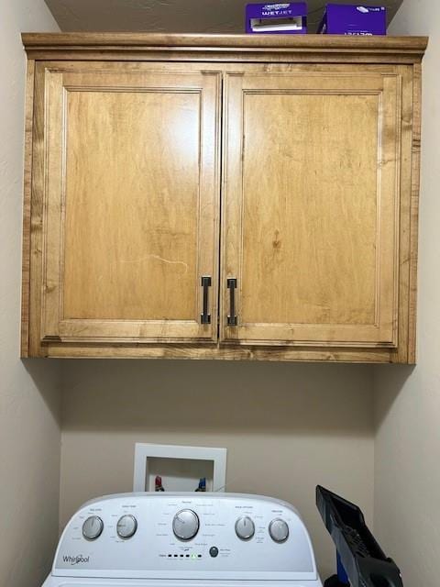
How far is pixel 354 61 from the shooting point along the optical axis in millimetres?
1280

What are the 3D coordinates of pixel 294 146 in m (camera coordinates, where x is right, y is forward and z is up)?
(0.19, 1.28, 0.38)

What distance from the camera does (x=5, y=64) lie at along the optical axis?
3.85ft

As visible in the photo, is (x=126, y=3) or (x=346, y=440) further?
(x=346, y=440)

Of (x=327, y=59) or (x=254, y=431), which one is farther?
(x=254, y=431)

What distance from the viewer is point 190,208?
1284mm

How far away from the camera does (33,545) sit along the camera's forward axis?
137 cm

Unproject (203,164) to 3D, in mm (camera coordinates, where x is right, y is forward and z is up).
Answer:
(-44, 1281, 335)

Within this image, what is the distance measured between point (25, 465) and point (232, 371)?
2.25ft

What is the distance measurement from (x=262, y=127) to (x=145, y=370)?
0.86 meters

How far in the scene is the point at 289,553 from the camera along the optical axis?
1209mm

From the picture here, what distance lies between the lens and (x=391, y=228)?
1269mm

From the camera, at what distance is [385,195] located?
1270 mm

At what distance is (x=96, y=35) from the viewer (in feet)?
4.15

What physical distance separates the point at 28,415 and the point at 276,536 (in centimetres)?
72

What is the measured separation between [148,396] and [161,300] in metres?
0.50

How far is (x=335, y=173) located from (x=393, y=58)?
0.33m

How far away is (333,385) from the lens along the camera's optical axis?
1.64 metres

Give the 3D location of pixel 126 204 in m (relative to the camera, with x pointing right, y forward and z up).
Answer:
(-0.24, 1.28, 0.23)

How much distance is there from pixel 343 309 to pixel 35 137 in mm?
918
